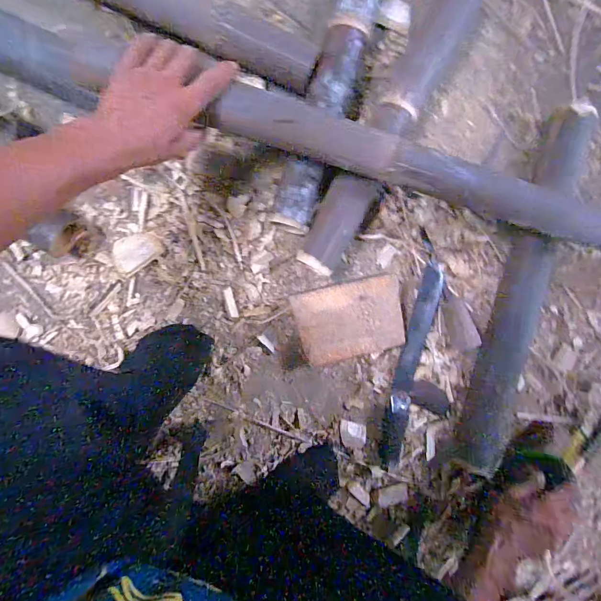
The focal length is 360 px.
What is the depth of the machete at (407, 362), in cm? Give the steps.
Endpoints: (437, 262), (383, 465)
Actual span ≈ 35.0 cm
Span in the image = √((437 − 383)² + (465 − 262)²) = 210 px
Depth = focal length × actual span ÷ span in the image = 360 × 35.0 ÷ 210 = 60.0 cm
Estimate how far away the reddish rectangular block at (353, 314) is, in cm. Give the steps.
Endpoints: (297, 332), (401, 308)
Actual span ≈ 17.0 cm
Span in the image = √((401 − 297)² + (332 − 308)²) = 107 px
Depth = focal length × actual span ÷ span in the image = 360 × 17.0 ÷ 107 = 57.2 cm
